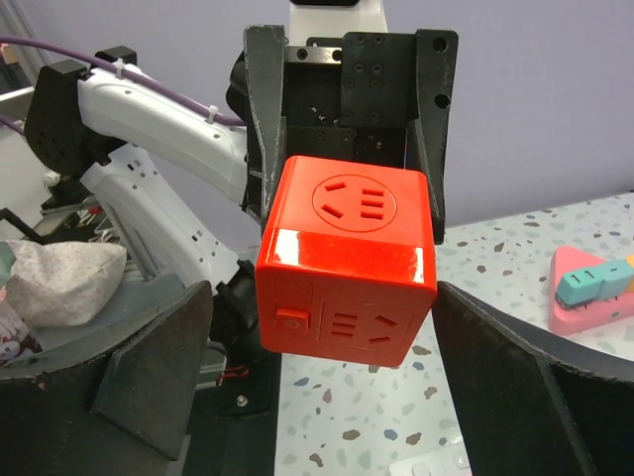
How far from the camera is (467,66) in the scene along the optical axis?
638 millimetres

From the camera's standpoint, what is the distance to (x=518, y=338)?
0.288 ft

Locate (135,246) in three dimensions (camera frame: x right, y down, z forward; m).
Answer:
(-0.370, 0.005, 0.757)

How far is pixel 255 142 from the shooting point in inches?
7.86

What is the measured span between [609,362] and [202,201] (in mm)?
757

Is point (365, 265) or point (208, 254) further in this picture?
point (208, 254)

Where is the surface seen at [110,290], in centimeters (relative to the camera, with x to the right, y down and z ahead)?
(-41.6, 8.9, 75.0)

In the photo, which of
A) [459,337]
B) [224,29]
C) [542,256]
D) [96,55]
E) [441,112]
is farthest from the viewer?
[542,256]

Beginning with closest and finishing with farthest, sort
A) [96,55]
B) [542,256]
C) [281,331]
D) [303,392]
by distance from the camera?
[281,331], [96,55], [303,392], [542,256]

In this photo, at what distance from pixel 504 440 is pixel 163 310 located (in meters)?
0.092

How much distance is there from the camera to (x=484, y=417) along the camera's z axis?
0.099 meters

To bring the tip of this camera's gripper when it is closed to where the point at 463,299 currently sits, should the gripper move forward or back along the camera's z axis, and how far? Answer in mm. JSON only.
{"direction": "back", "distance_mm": 32}

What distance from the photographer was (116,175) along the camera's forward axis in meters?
0.415

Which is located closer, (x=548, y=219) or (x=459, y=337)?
(x=459, y=337)

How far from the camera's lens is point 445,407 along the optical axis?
0.454 metres

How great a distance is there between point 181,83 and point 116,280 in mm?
408

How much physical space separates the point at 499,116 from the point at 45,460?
76.4cm

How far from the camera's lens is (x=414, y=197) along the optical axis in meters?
0.142

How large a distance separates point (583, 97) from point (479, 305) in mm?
746

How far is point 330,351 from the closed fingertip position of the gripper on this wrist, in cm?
2.5

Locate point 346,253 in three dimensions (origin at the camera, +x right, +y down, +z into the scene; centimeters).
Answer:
(0.7, 0.3, 12.5)

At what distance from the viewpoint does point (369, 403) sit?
479mm

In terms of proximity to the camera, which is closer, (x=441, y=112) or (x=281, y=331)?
(x=281, y=331)

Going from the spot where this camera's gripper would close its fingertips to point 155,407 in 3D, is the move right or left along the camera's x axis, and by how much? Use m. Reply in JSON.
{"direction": "left", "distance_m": 0.043}

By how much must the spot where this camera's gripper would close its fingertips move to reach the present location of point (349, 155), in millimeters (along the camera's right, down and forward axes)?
(16, -69, 77)

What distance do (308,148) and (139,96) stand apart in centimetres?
21.8

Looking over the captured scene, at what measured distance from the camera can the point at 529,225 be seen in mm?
702
